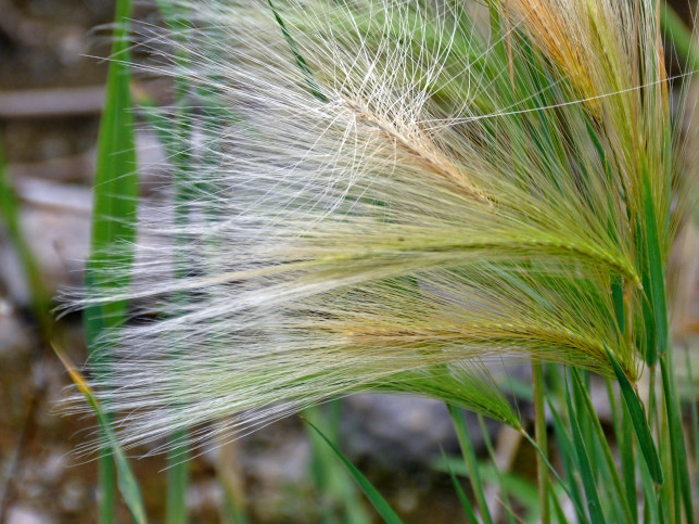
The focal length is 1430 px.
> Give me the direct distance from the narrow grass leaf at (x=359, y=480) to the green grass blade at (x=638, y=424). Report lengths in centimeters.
7
